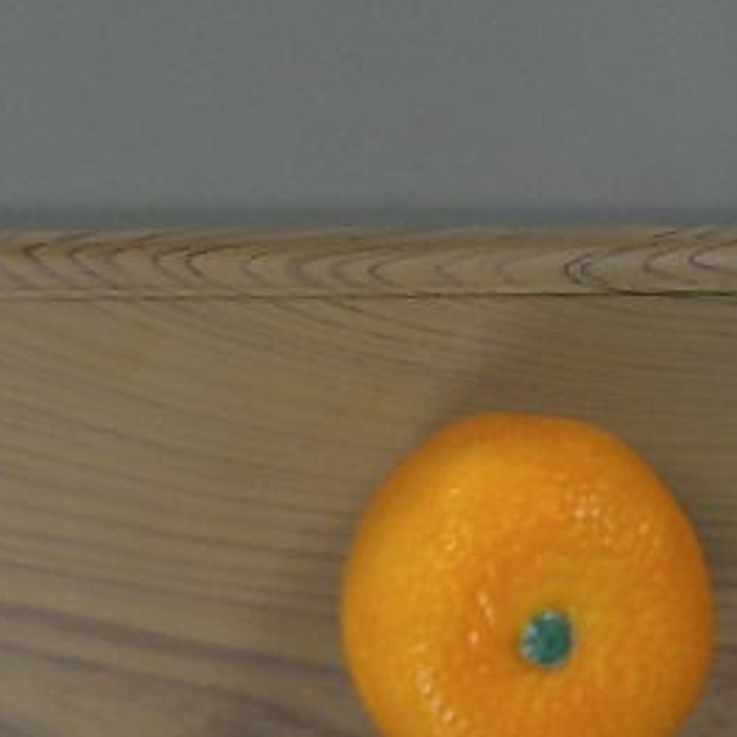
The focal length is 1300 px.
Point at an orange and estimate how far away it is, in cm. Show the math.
Position in the image: (529, 607)
Edges: (376, 728), (670, 492)
Span in pixels = √((670 − 376)² + (728 − 492)²) = 377 px
Actual span ≈ 6.8 cm
Depth = focal length × actual span ÷ span in pixels = 1300 × 6.8 ÷ 377 = 23.4 cm
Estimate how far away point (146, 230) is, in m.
0.287
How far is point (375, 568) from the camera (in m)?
0.233
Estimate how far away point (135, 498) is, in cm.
27.7
